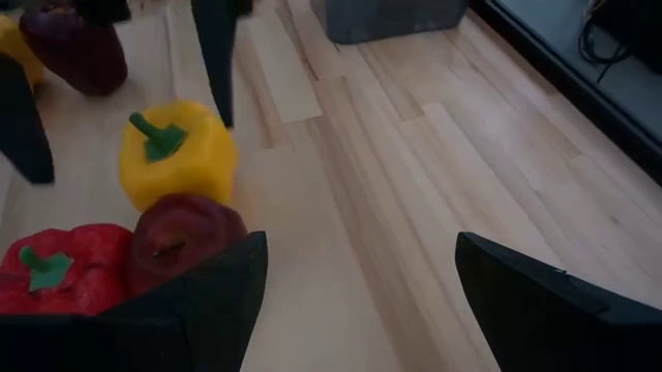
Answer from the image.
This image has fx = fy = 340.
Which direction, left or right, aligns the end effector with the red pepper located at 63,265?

From what I can see, left.

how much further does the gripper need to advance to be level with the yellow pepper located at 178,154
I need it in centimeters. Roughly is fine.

Around 10 cm to go.

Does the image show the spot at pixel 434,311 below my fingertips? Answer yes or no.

Yes.

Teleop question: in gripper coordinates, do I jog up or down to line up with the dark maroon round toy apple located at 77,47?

The gripper should go up.

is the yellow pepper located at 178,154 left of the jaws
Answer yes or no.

Yes

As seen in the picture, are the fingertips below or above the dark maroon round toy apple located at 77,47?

The fingertips appear below the dark maroon round toy apple located at 77,47 in the picture.

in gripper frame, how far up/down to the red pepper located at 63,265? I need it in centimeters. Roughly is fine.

Move the gripper 4 cm down.

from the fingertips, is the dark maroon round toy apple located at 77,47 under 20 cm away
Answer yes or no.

No

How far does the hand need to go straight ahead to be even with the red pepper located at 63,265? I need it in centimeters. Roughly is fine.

5 cm.

